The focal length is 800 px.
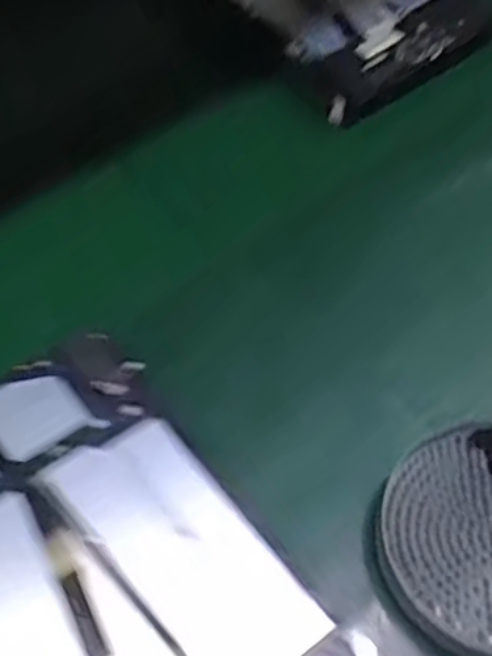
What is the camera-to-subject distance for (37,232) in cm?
51.9

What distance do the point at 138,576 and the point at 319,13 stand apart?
16.28 inches

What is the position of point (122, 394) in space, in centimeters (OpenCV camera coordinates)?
(-6.2, 3.3, 39.5)

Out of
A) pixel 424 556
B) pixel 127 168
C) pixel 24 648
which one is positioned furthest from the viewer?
pixel 127 168

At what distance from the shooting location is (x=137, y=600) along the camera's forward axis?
1.105 feet

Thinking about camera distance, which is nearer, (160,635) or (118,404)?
(160,635)

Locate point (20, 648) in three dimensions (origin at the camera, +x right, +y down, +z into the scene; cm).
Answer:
(-9.5, 13.5, 32.0)

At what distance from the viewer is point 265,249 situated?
1.801 ft

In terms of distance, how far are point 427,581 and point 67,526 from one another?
0.167 meters

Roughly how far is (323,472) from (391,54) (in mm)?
284

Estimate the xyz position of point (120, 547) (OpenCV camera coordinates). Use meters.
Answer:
(-0.057, 0.099, 0.350)

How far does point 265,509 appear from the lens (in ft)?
1.773

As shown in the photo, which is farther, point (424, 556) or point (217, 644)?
point (424, 556)

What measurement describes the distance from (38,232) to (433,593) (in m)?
0.328

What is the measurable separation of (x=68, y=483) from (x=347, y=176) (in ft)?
0.960

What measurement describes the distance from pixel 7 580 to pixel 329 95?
0.378m

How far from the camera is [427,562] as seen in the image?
364 millimetres

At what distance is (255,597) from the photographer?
0.339 meters

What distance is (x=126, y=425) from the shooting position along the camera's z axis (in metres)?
0.387

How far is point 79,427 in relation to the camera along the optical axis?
1.263 feet

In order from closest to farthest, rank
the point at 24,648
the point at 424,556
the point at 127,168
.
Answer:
the point at 24,648, the point at 424,556, the point at 127,168

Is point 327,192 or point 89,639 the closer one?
point 89,639

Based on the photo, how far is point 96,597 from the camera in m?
0.337
